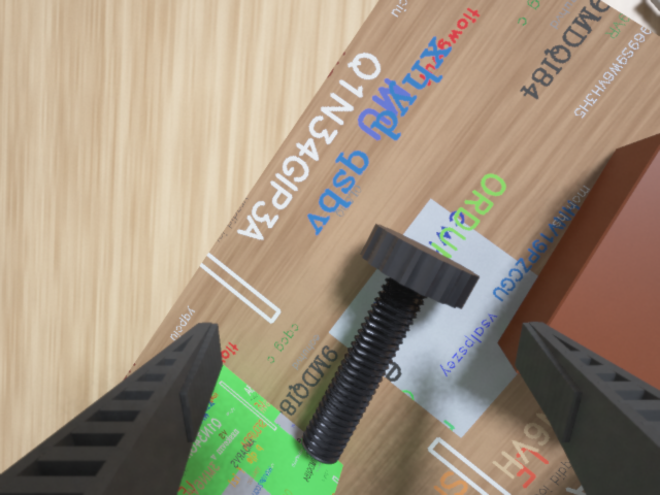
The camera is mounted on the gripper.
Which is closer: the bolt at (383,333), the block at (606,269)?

The block

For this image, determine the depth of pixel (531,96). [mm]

Approximately 154mm

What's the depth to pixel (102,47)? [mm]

Approximately 189mm

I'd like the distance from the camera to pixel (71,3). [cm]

Approximately 19.1cm

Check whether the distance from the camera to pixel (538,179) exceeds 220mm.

No

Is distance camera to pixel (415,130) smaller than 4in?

No

